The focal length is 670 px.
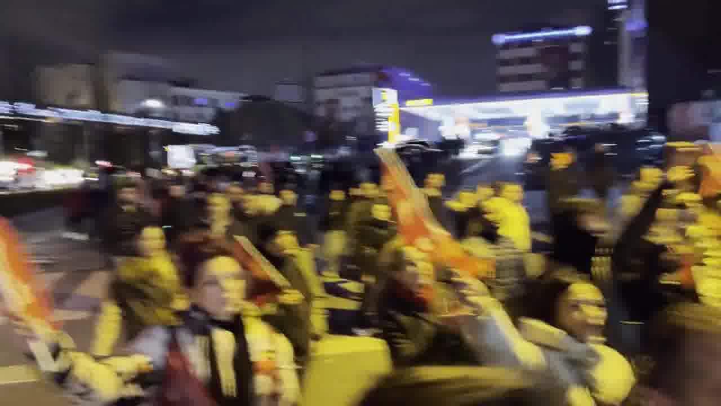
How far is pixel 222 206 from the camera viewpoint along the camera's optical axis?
647cm

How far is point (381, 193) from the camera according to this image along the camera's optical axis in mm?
6672

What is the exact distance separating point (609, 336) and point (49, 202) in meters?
20.7

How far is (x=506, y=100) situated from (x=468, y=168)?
15465mm

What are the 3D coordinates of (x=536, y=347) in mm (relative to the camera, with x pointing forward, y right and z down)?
(2545, 665, 546)

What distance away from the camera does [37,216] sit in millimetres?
18188

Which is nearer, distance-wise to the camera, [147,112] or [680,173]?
[680,173]

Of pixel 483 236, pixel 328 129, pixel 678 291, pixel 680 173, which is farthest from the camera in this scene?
pixel 328 129

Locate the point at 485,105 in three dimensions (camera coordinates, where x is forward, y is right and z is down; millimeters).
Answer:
(39375, 7323, -5677)

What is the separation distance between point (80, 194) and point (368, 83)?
67.7m

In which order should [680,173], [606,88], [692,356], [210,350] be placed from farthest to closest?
[606,88]
[680,173]
[210,350]
[692,356]

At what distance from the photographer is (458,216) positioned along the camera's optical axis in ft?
22.4

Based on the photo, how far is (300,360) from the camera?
394 cm

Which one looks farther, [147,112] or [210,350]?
[147,112]

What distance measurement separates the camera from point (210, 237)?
137 inches

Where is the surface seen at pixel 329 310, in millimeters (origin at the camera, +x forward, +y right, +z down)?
(6219, -288, 995)

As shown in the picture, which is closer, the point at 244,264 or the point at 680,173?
the point at 244,264

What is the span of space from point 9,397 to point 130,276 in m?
2.32

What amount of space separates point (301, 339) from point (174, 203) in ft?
12.4

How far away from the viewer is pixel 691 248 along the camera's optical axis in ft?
13.6

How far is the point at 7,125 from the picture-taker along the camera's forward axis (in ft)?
106

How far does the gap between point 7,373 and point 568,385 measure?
5.35 metres

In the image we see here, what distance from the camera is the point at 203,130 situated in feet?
165
